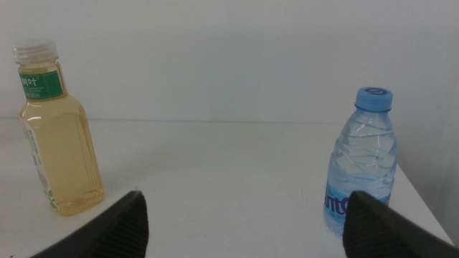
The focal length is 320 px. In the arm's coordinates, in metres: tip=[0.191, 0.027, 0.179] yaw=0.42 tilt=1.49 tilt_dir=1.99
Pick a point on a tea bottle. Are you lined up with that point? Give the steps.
Tea bottle: at (54, 136)
Where the gripper would land, going straight down: below the picture
Error right in the picture: about -0.197 m
Error up in the picture: about 0.219 m
Picture right, in the arm's axes = (cos(yaw), sin(yaw)) = (cos(0.42), sin(0.42)) = (0.913, 0.408)
Picture up, in the arm's axes = (-sin(yaw), cos(yaw)) = (-0.408, 0.913)
Move = error right * picture right + error up * picture up = -0.197 * (0.913, 0.408) + 0.219 * (-0.408, 0.913) = (-0.269, 0.120) m
Target = tip + move = (0.191, 0.027) + (-0.269, 0.120) = (-0.078, 0.147) m
Length of the move = sqrt((-0.269)^2 + 0.120^2) = 0.295 m
Lined up (within 0.02 m)? 0.295 >= 0.02, so no
